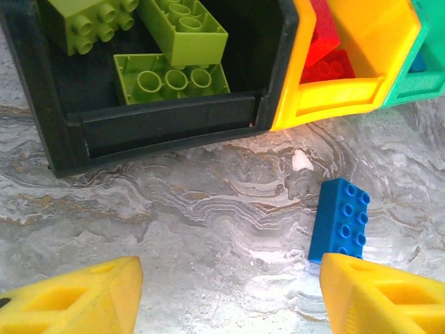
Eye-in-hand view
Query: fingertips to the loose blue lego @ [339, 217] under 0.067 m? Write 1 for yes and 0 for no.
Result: 0
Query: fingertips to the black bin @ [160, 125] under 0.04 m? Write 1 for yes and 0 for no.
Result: 0
